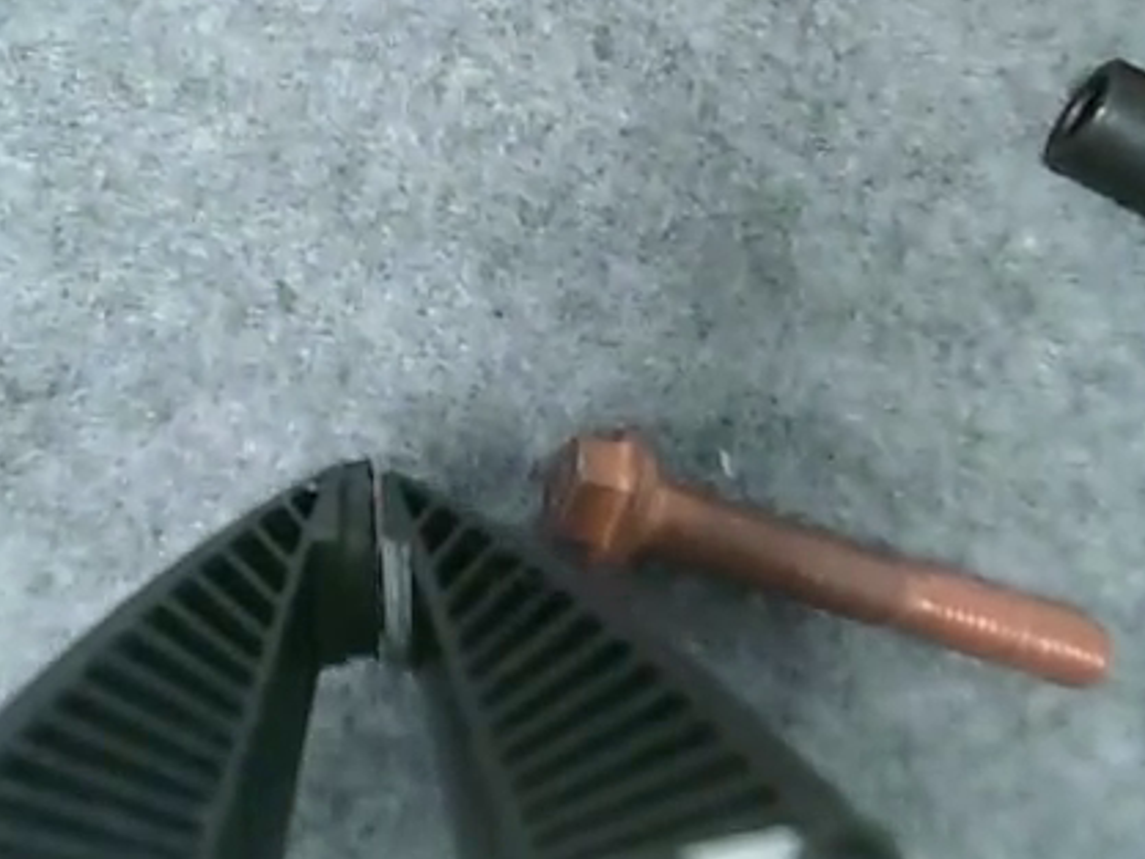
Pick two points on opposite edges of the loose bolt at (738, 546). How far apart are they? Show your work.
Physical span ≈ 7.4 cm
Edges: (549, 473), (1089, 684)
Span in pixels = √((1089 - 549)² + (684 - 473)²) = 580 px
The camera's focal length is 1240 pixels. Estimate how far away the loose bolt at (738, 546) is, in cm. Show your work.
Distance = focal length · physical span / span in pixels = 1240 · 7.4 / 580 = 15.8 cm
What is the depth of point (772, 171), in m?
0.188
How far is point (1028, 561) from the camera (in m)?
0.171
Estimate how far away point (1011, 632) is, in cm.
15.8
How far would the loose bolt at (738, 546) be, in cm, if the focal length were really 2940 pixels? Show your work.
Distance = focal length · physical span / span in pixels = 2940 · 7.4 / 580 = 37.5 cm
